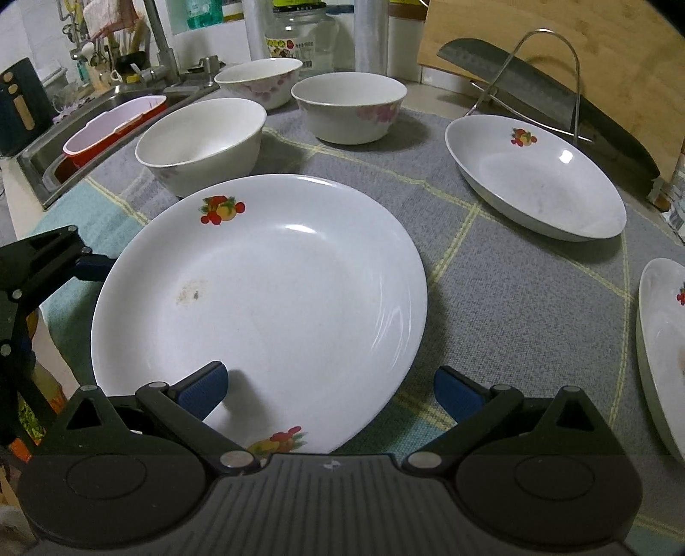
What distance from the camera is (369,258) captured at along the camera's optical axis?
17.2 cm

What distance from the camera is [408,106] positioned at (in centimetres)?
34.1

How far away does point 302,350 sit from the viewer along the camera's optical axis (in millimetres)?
154

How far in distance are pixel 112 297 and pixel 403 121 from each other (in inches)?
12.65

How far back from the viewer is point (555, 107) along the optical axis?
24.2cm

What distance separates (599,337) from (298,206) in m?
0.22

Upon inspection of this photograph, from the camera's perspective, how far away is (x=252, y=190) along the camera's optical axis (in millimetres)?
201

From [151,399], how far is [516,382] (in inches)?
6.50

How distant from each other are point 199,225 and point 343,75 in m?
0.23

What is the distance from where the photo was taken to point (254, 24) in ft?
1.23

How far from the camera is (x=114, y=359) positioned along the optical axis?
135 mm

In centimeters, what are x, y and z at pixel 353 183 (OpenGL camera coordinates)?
(1.7, 8.6, -24.1)

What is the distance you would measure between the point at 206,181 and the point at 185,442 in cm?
19.8

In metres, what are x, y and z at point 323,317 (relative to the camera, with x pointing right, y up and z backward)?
(-0.005, -0.013, -0.163)

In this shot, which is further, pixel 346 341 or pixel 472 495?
pixel 346 341

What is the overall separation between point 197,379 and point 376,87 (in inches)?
12.23

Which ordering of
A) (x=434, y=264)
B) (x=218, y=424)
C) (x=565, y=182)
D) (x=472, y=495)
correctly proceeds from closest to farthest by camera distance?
(x=472, y=495), (x=218, y=424), (x=434, y=264), (x=565, y=182)

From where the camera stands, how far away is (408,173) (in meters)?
0.25

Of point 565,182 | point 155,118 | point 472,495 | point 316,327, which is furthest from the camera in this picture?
point 155,118

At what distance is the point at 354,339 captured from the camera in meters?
0.15

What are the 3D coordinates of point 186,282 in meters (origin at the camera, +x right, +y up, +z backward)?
(-0.090, 0.006, -0.183)

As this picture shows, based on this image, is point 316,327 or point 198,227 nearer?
point 316,327

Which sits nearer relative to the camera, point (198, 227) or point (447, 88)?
point (198, 227)
